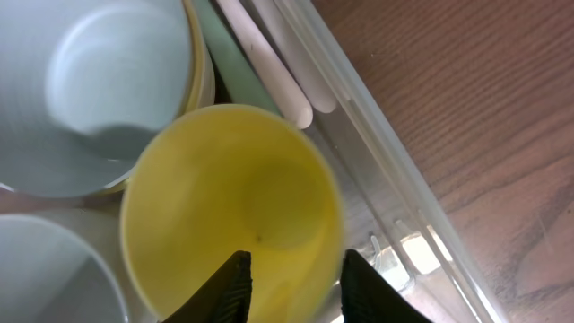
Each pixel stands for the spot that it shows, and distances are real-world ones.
The direct distance between point [295, 62] and point [30, 46] works out to 0.140 m.
Measured in 3D, the distance from point [525, 232] to point [209, 284] is 0.178 m.
From the lens, point [243, 39] is about 0.171 m away.
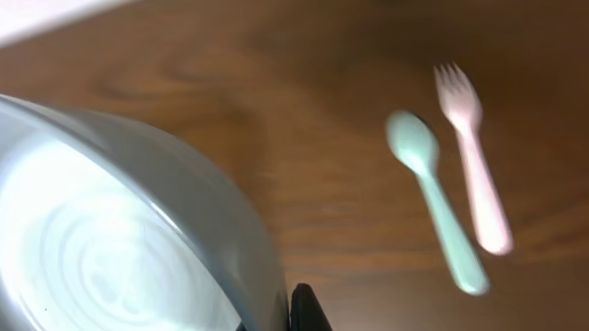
The direct distance between point [301, 242] and point [491, 236] works out to 0.157 m.
Measured in 3D, the distance from point [502, 330] to point [144, 324] is 0.281 m.
From the lens, point [144, 324] is about 0.118 m away.
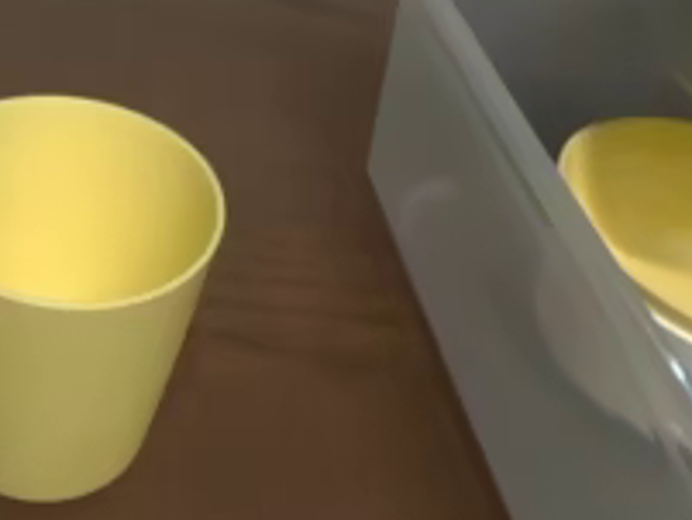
The direct distance between point [487, 246] and point [273, 463] works out to 0.084 m.
Measured in 3D, the distance from point [421, 1] to point [624, 163] is 0.096 m.
From the lens, point [273, 463] is about 0.321 m away.
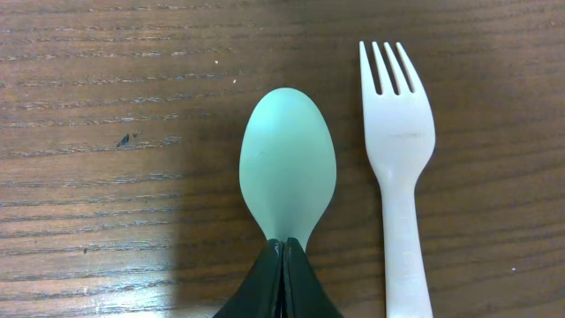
The direct distance between point [521, 89] and point [558, 213] works out to 0.054 m.
Measured in 3D, the distance from point [476, 71] to point [161, 147] is 0.128 m.
From the lens, point [521, 89] is about 0.119 m away.
